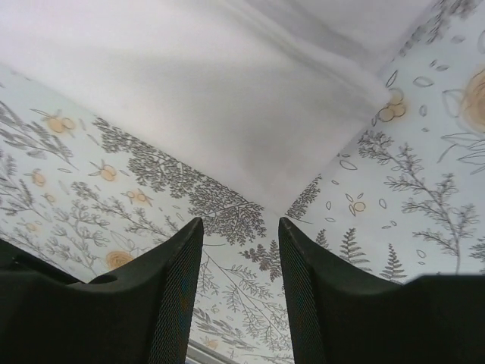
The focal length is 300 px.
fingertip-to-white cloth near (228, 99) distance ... 7 cm.
